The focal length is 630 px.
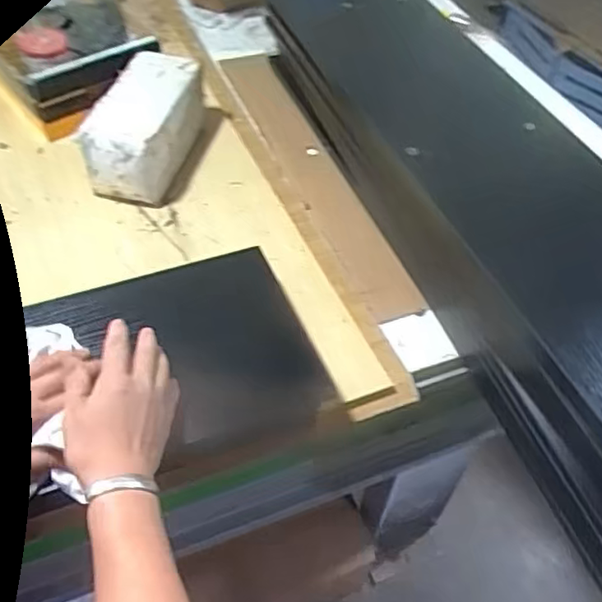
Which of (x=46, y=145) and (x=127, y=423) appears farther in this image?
(x=46, y=145)

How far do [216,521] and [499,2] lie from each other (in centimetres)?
199.7

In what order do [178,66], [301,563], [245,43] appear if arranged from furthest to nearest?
[245,43] → [301,563] → [178,66]

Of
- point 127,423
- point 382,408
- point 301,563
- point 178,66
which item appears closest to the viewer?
point 127,423

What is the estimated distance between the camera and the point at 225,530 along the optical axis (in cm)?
83.8

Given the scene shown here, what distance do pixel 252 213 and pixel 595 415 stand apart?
565 millimetres

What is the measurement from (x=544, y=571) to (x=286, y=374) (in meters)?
1.171

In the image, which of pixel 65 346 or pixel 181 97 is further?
pixel 181 97

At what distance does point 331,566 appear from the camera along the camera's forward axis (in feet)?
4.076

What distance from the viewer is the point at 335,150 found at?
103.2 cm

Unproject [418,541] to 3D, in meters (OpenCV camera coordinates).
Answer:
(0.282, 0.579, 1.524)

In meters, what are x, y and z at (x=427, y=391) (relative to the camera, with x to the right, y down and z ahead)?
(0.153, 0.110, 0.765)

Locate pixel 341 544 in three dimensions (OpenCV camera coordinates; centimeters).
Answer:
(8.0, 47.8, 124.6)

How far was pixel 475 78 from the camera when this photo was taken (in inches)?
39.24

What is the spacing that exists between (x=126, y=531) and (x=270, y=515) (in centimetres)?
47.2

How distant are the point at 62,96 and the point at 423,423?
0.717 meters

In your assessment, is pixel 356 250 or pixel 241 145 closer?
pixel 356 250

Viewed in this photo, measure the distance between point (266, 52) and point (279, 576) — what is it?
1.031 m

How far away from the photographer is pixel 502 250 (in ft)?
3.089

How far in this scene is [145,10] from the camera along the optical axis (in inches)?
56.51

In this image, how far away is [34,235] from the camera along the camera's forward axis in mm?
885

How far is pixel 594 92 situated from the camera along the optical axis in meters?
1.939

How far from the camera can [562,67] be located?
6.426 ft
